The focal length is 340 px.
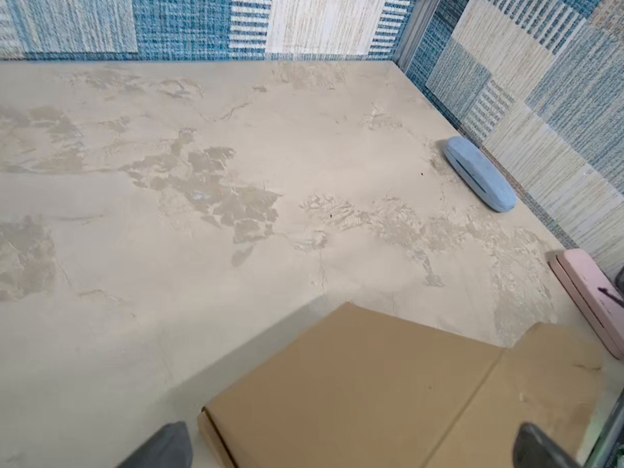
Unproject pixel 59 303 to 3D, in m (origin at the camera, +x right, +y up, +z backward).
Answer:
(-0.209, -0.055, -0.310)

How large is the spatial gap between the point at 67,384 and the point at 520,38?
79.7 cm

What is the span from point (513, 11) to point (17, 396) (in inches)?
32.85

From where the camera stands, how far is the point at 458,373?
0.196m

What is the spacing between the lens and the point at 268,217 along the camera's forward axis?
0.424 metres

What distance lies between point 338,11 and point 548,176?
0.501 m

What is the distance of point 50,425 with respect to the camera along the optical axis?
261 mm

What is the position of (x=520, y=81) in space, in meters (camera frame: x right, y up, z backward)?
(0.399, 0.273, -0.622)

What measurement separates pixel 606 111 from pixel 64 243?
29.97 inches

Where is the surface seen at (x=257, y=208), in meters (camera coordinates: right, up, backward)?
(-0.064, 0.028, -0.426)

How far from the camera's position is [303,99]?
1.930 ft

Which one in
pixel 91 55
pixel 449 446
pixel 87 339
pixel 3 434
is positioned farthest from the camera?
pixel 91 55

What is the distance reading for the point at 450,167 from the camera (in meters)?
0.604

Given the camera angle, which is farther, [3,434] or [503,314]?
[503,314]

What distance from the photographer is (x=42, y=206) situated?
0.358 m

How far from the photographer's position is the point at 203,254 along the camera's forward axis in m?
0.372

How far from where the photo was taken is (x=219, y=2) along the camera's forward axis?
0.558 meters

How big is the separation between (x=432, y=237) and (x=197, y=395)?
1.159ft

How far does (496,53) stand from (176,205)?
64.5 centimetres

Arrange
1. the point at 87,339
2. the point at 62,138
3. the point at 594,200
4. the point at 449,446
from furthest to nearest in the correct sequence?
the point at 594,200
the point at 62,138
the point at 87,339
the point at 449,446

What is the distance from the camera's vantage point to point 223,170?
1.465ft

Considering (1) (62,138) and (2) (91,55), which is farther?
(2) (91,55)

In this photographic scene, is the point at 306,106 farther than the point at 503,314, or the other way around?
the point at 306,106
